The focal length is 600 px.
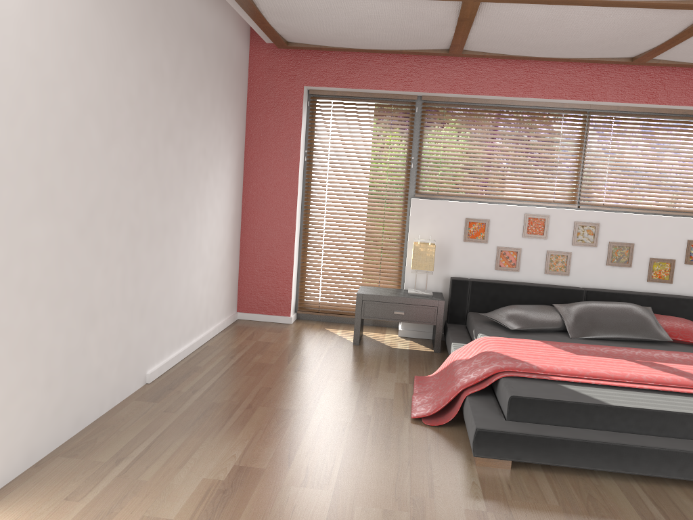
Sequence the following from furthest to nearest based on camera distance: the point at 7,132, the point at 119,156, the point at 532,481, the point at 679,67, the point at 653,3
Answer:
the point at 679,67
the point at 653,3
the point at 119,156
the point at 532,481
the point at 7,132

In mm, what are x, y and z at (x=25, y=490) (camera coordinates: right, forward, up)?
(-1243, 2323, -892)

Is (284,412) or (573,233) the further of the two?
(573,233)

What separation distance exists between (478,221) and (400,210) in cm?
72

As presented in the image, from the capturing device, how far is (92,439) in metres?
2.80

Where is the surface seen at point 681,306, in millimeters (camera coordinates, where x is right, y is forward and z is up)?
(2677, 4790, -370)

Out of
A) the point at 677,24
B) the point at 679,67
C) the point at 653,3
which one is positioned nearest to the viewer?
the point at 653,3

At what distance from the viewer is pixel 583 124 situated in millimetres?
5163

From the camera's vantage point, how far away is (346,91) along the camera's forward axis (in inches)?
209

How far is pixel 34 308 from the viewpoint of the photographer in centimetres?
245

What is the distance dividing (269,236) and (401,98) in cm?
169

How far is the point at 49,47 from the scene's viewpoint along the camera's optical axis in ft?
7.91

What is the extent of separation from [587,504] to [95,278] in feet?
8.03

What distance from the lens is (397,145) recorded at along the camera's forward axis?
540 cm

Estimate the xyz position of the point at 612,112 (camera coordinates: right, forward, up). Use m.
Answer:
(2.28, 5.15, 1.27)

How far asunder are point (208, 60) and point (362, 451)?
288 cm

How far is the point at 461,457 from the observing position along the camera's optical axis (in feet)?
9.47

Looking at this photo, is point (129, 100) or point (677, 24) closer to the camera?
point (129, 100)

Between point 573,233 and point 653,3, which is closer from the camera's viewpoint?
point 653,3

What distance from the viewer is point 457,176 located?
17.6 ft

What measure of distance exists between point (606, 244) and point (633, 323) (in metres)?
0.94

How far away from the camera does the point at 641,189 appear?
518cm

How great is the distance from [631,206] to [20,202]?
15.5ft
